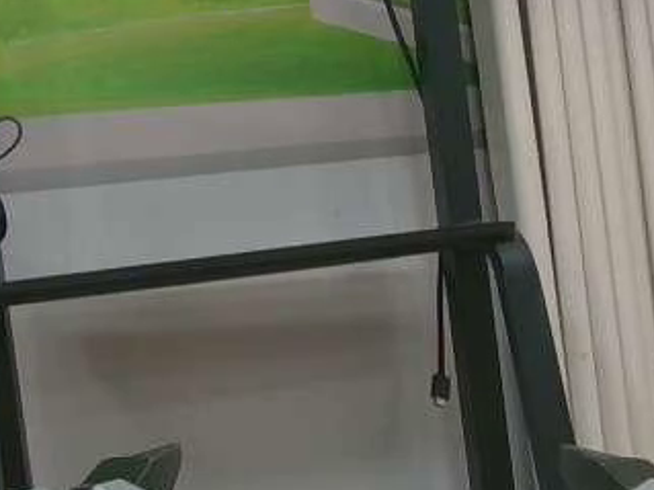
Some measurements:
how about the point at (x=66, y=433), is it farther than 200 cm from the camera
Reply YES or NO. NO
Distance, the point at (x=281, y=365) to the point at (x=327, y=456)? Give it in centimeters. Digits only. 13.0
Out of the point at (x=540, y=466) and the point at (x=327, y=456), which is closer in? point at (x=540, y=466)
Find the depth of the point at (x=306, y=431). Give it in centimeters. Digits only. 100.0
how far is the point at (x=306, y=431) from the point at (x=66, y=433) in real life
Give it in centimeters. Digits only. 28.7
What distance is the point at (x=236, y=158) from the camera at? Give it in centimeters. Digits only. 99.2
depth of the point at (x=281, y=365)
Give it in centimeters. Digits only. 99.5
the point at (x=87, y=228) further than 69 cm from cam
Reply YES or NO. YES
